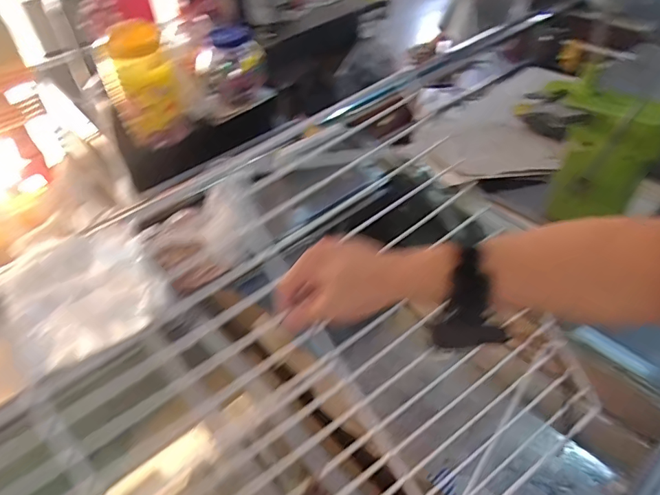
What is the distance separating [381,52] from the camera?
2378mm

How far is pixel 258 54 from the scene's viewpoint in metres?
1.219

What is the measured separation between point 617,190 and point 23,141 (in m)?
1.725

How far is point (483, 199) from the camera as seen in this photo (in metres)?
1.170

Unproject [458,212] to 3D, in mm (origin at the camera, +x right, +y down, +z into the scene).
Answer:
(296, -82, 1103)

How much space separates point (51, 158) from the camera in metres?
1.498

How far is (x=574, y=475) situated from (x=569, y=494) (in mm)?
42

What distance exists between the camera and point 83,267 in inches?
35.54

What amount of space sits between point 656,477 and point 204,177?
1007mm

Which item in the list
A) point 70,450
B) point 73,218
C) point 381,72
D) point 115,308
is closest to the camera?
point 70,450

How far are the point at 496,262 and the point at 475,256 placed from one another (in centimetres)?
1.7

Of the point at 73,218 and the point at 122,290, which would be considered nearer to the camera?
the point at 122,290

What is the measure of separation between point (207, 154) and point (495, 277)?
1224 mm

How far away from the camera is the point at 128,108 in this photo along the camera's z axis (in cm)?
107.9

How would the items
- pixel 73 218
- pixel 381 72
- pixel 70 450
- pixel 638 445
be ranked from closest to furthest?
pixel 70 450
pixel 638 445
pixel 73 218
pixel 381 72

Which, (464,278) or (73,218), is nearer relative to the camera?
(464,278)

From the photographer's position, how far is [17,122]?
151.6cm

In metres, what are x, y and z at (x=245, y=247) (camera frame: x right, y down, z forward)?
(-0.160, 0.001, 0.890)

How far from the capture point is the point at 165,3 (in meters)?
1.958

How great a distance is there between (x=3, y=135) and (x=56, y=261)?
870 millimetres

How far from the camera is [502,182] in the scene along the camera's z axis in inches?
46.58

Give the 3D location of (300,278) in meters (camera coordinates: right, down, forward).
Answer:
(-0.028, 0.029, 0.448)
